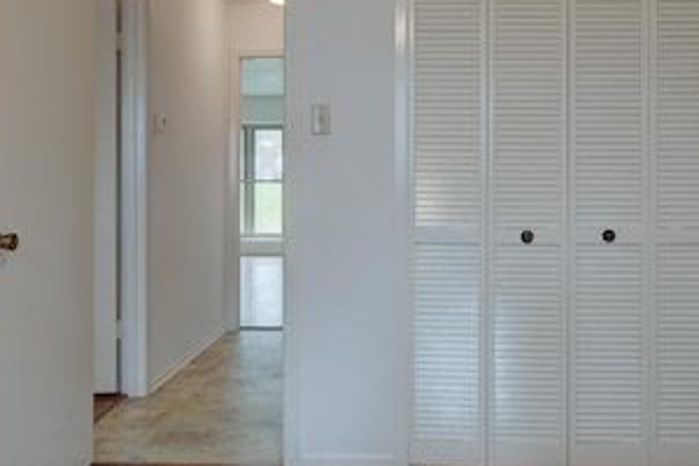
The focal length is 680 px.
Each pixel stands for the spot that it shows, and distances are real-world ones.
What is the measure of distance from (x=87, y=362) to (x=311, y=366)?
2.81 feet

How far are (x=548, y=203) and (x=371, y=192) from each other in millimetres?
683

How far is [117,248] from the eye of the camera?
11.8 feet

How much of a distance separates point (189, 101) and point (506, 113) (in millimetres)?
2417

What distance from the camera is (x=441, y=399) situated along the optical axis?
2.66 m

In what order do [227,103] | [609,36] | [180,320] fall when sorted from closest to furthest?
1. [609,36]
2. [180,320]
3. [227,103]

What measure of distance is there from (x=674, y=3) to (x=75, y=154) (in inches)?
91.3

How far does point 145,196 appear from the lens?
3.58 m

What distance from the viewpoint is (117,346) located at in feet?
12.1

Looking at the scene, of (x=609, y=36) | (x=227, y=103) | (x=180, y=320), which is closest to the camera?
(x=609, y=36)

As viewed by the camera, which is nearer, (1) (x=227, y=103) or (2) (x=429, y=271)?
(2) (x=429, y=271)

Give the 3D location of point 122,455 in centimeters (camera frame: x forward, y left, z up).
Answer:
(289, 91, -89)

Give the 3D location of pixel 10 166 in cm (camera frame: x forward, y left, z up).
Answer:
(212, 103, 21)

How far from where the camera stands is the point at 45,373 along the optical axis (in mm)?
2387

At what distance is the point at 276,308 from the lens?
6.24 metres

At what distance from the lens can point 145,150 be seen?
11.8 ft

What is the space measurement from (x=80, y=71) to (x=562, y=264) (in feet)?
6.44

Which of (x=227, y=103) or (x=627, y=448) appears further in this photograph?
(x=227, y=103)

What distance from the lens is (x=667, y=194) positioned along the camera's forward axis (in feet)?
8.30

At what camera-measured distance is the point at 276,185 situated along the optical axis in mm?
10519

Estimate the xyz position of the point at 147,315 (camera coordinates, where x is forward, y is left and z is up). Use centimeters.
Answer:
(365, 104, -42)

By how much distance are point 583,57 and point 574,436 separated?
1453 millimetres

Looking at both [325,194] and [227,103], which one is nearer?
[325,194]
